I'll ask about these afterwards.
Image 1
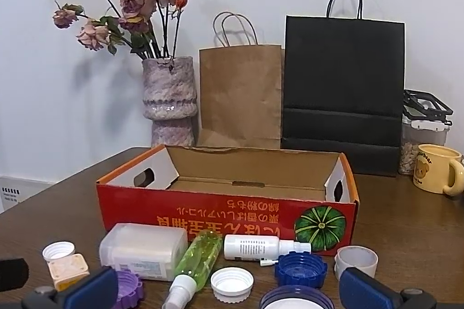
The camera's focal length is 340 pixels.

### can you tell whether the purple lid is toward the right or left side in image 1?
left

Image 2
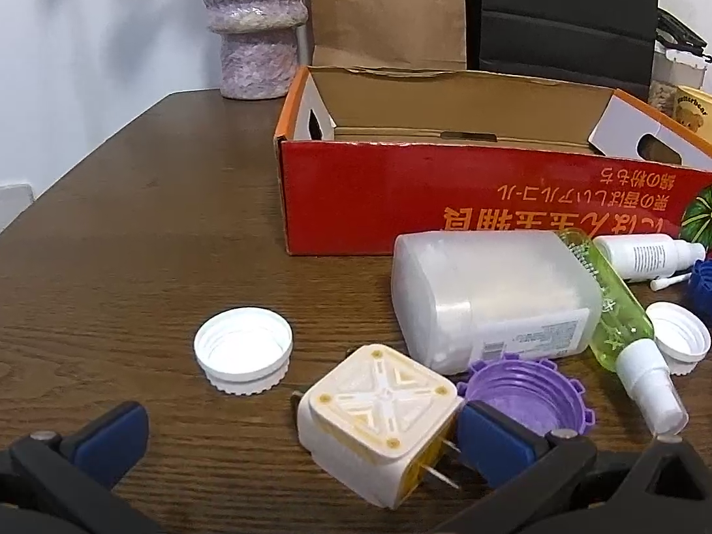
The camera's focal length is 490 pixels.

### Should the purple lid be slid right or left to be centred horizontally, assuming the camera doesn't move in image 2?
left

